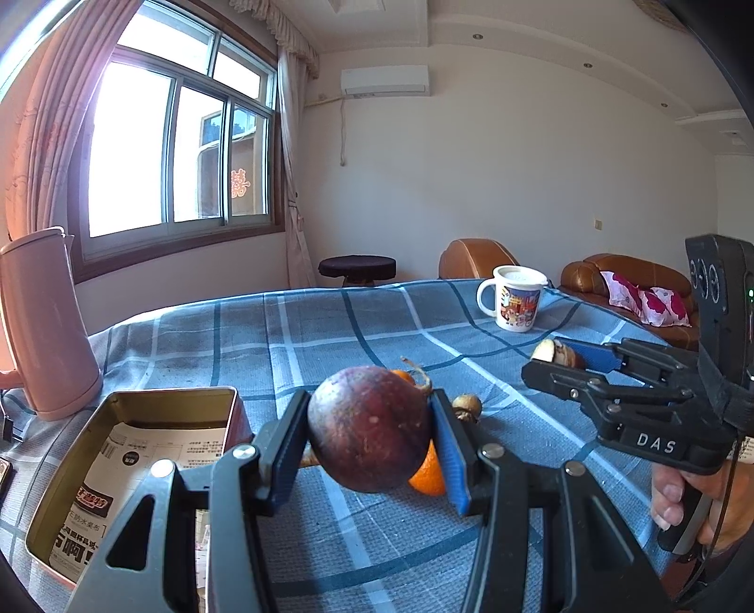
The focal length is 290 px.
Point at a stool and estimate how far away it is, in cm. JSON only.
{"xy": [362, 271], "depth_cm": 209.9}
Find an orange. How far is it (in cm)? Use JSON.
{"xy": [428, 479], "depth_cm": 15.9}
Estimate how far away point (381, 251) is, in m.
2.53
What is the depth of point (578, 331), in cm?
39.1
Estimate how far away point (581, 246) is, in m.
2.15
